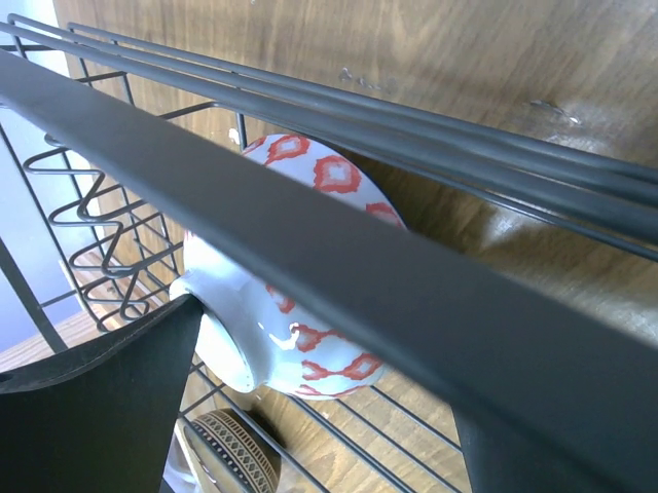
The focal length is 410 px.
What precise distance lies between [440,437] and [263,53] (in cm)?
21.3

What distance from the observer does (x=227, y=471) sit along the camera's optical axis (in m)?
0.350

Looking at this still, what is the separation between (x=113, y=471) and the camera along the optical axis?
0.090 metres

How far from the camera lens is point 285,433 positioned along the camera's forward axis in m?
0.385

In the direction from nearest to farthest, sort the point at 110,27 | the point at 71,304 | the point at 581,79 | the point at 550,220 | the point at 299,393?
the point at 581,79, the point at 550,220, the point at 299,393, the point at 110,27, the point at 71,304

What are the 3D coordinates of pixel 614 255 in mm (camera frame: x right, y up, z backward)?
(85, -2, -120)

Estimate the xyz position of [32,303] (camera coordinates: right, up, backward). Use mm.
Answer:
(-247, -45, -329)

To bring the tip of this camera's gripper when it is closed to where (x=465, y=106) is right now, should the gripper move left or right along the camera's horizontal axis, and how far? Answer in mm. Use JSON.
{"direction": "right", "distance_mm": 49}

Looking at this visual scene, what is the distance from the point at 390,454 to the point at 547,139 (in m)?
0.227

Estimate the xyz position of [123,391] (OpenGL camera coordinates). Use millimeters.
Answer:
(-49, -34, -94)

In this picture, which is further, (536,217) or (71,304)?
(71,304)

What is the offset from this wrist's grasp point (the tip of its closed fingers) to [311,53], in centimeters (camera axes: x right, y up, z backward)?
(-0.2, 9.9, -1.4)

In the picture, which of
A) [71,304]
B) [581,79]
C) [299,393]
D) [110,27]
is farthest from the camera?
[71,304]

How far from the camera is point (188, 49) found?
21.6 centimetres

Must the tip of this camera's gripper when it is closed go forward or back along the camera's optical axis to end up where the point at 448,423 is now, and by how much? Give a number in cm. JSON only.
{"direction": "forward", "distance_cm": 6.2}

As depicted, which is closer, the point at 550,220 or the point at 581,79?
the point at 581,79

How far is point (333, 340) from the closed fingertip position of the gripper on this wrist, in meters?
0.021

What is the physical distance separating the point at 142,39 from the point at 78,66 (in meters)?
0.123

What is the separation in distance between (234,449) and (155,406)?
285 millimetres

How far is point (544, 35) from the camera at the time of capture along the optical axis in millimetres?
108

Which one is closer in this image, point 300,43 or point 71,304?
point 300,43

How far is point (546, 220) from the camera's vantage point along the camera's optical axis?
5.00 inches

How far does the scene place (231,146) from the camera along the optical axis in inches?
9.09

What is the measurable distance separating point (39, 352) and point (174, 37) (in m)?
0.593

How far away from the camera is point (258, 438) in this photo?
0.380m

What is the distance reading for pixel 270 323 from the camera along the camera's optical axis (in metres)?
0.131

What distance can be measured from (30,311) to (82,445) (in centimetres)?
32.0
